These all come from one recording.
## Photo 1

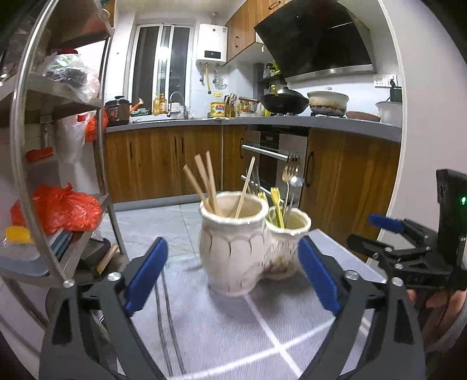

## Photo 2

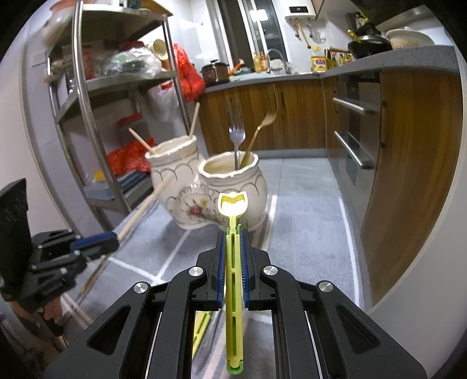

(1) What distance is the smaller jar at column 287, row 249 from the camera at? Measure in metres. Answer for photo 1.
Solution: I'd say 0.23 m.
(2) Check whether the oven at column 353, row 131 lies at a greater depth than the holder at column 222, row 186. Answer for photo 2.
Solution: Yes
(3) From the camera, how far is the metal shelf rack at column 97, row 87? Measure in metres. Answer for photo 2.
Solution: About 0.38 m.
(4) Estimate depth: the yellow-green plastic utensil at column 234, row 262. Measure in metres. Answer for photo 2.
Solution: I'd estimate 0.10 m.
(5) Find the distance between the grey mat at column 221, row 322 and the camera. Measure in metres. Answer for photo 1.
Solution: 0.19 m or so.
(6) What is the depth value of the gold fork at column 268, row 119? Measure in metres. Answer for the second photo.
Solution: Estimated at 0.24 m.
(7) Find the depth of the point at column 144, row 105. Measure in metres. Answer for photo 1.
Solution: The camera is 1.82 m from the point at column 144, row 105.
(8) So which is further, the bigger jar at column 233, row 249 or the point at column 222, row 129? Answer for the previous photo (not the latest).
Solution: the point at column 222, row 129
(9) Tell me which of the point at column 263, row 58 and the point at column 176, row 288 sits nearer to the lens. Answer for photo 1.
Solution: Going with the point at column 176, row 288.
